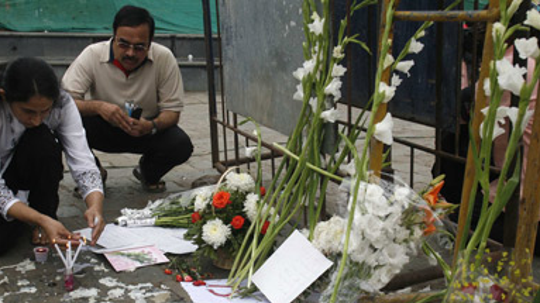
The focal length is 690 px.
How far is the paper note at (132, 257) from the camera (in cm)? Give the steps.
Opposite edges: (108, 262), (165, 255)
Physical size ≈ 27.1 cm
Apparent size = √((165 − 108)² + (262 − 255)²) = 57 px
Depth = focal length × physical size / apparent size = 690 × 27.1 / 57 = 328.1 cm
